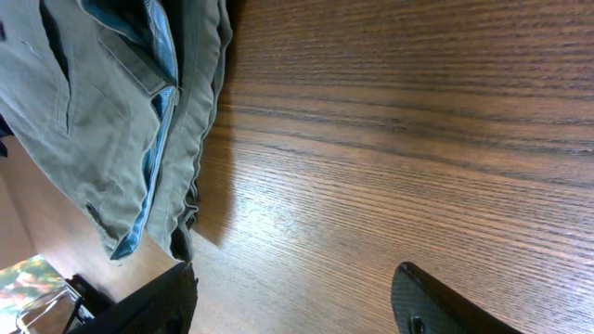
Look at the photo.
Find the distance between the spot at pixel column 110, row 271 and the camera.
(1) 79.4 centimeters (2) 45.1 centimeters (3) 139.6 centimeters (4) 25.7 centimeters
(2)
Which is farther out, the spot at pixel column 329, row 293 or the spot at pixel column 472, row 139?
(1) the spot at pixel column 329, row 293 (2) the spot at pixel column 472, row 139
(1)
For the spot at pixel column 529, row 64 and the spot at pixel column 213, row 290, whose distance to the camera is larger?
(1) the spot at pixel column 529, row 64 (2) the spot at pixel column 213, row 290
(2)
